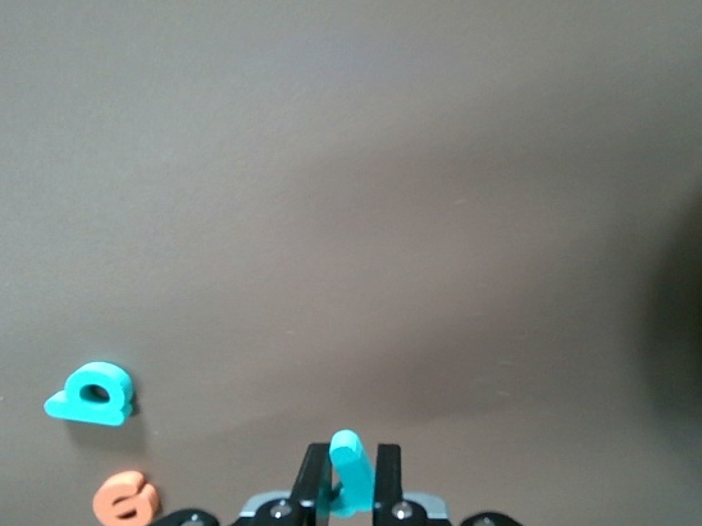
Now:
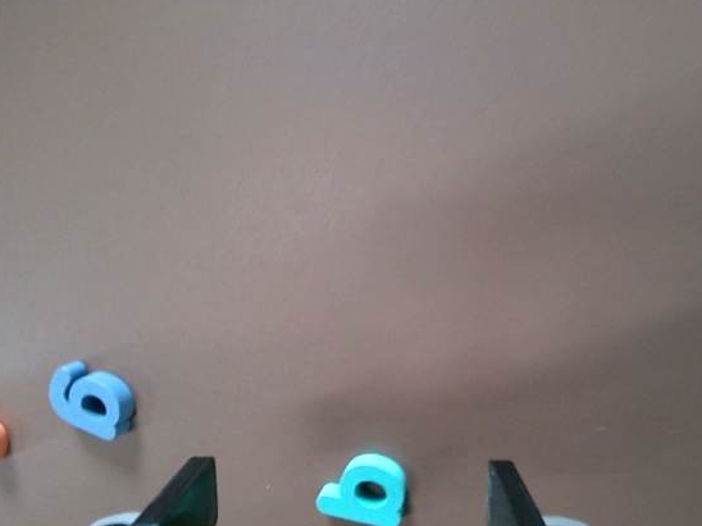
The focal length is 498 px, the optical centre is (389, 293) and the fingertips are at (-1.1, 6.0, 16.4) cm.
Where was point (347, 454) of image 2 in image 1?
[76, 363]
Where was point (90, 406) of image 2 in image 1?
out of view
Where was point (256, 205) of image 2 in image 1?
out of view
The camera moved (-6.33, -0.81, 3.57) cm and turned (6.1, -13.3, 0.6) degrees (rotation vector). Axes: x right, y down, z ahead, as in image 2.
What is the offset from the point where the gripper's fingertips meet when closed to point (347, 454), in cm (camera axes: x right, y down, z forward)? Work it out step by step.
Same point in image 1: (76, 363)
Lens distortion: small
Without the rotation = (76, 363) rotated by (-6.1, 13.3, -0.6) degrees = (216, 410)
Disparity in x = 216 - 347 = -131 px
Pixels from centre = 216 - 389 = -173 px
Depth = (focal length · move right - pixels from centre · move ahead) / disparity = (498 · (-6.33) - (-173) · 3.57) / (-131) = (-3152.34 - (-617.61)) / (-131) = -2534.73 / (-131) = 19.3 cm
Right of the camera = (x - centre x) · depth / focal length = (347 - 389) · 19.3 / 498 = -1.6 cm
Down from the camera = (y - centre y) · depth / focal length = (454 - 293) · 19.3 / 498 = 6.2 cm
From the fingertips = (right, down, depth) - fingertips = (-1.6, 6.2, 19.3) - (-1.1, 6.0, 16.4) = (-0.5, 0.2, 2.9) cm
Would closing now pinch that exact spot? no
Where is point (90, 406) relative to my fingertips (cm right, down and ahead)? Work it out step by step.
Same point in image 1: out of view, so can't triangulate
Depth ≈ 20.0 cm
Right of the camera ≈ -12.2 cm
Down from the camera ≈ 4.6 cm
From the fingertips = (right, down, depth) - fingertips = (-12.2, 4.6, 20.0) - (-1.1, 6.0, 16.4) = (-11.1, -1.4, 3.6) cm
Would closing now pinch that exact spot? no
